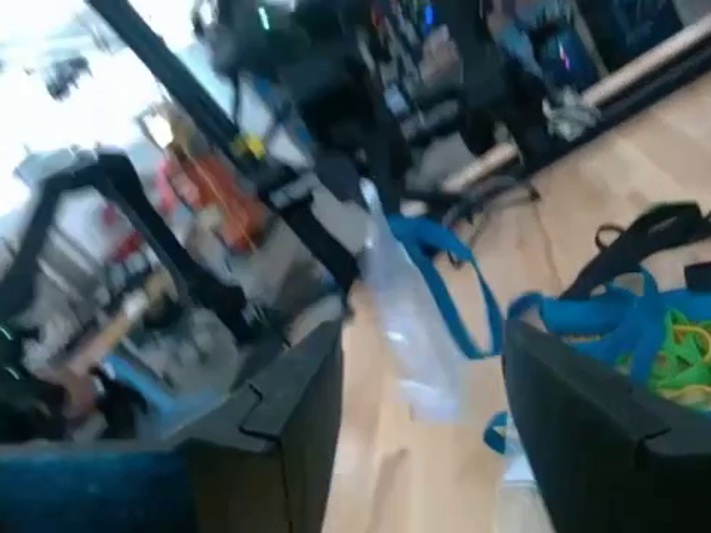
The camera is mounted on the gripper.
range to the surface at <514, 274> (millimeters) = 513
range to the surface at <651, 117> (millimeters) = 569
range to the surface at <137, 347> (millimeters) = 3762
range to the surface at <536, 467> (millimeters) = 89
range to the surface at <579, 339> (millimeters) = 363
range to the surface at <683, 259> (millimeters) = 369
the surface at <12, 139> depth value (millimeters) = 3843
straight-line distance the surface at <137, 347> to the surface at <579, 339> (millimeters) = 3898
